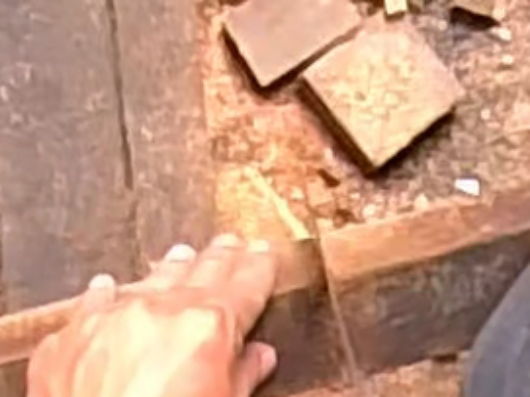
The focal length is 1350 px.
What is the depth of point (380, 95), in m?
0.653
